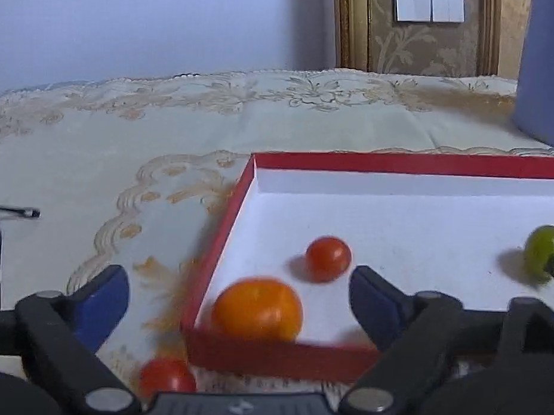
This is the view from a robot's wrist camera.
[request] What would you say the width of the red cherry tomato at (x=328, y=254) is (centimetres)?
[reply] 2.7
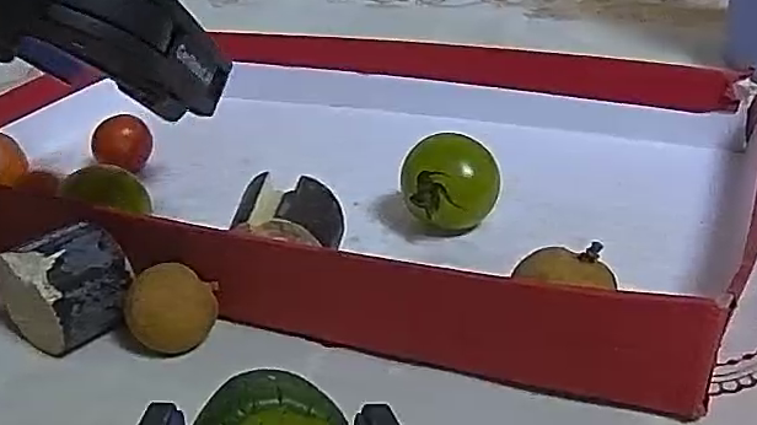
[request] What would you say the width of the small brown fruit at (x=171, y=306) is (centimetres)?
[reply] 2.7
